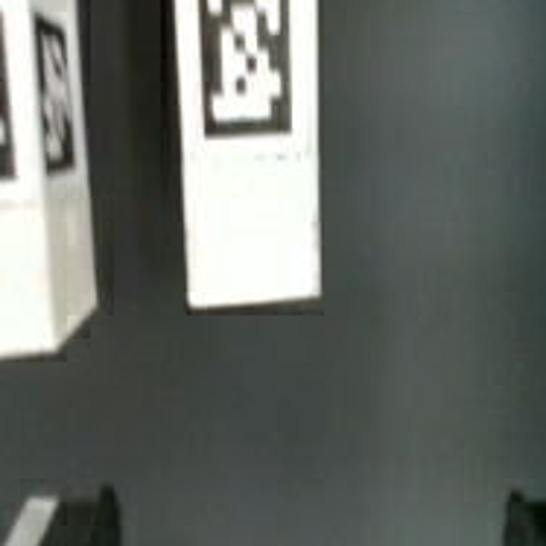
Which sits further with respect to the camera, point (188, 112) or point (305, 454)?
point (305, 454)

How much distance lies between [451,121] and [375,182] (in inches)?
0.97

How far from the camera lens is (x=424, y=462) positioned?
14.7 centimetres

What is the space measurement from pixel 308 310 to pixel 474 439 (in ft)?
0.196

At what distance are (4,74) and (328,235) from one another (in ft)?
0.276

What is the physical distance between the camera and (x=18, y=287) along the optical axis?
0.103m

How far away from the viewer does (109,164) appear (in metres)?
0.130

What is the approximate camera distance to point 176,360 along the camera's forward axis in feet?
0.452

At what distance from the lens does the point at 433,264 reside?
141 millimetres

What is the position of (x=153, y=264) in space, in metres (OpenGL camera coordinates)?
(-0.035, 0.001, -0.134)

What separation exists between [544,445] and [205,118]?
0.410 ft

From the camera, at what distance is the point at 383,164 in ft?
0.447

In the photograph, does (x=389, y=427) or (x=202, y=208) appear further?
(x=389, y=427)

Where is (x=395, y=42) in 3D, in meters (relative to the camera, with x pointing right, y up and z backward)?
(0.035, 0.037, -0.133)

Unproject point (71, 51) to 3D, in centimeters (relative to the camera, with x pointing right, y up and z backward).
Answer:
(-5.2, 3.2, -12.1)

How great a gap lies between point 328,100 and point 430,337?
0.172 feet

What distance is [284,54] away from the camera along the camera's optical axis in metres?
0.101

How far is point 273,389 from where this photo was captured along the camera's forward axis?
0.141m

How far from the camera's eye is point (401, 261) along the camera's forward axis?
0.140 meters

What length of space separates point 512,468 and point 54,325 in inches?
5.44
